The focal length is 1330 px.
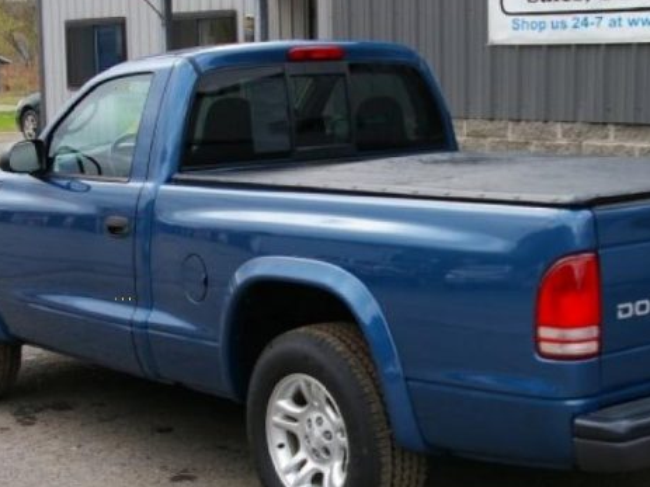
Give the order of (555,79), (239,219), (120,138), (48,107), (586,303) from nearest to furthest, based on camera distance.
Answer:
1. (586,303)
2. (239,219)
3. (120,138)
4. (555,79)
5. (48,107)

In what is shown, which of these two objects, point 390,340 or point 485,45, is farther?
point 485,45

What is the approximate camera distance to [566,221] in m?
4.02

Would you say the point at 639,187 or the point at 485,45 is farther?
the point at 485,45

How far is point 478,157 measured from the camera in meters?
6.02

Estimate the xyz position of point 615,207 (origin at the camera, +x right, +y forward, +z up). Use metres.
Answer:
(0.90, 4.11, 0.11)

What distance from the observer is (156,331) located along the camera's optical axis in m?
5.62

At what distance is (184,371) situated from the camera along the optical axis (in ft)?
18.3

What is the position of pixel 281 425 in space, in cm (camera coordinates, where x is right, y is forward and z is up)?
(-16, 507, -69)

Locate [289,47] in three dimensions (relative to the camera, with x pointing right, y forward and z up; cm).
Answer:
(-16, 607, 90)

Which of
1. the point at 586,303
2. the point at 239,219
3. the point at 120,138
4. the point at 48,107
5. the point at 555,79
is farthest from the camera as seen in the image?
the point at 48,107

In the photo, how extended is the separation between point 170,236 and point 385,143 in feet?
4.54

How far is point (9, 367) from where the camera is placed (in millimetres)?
7087

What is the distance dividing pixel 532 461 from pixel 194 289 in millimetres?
1749

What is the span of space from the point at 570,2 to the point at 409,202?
5.53 meters

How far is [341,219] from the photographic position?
15.5 ft

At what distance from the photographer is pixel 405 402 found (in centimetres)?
448

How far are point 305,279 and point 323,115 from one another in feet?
5.20

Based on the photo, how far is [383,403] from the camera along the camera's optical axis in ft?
15.3

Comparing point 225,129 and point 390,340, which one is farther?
point 225,129

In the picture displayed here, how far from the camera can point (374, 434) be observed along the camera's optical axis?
4615 mm

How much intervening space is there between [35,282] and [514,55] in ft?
16.1

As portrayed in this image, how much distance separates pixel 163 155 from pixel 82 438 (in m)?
1.62
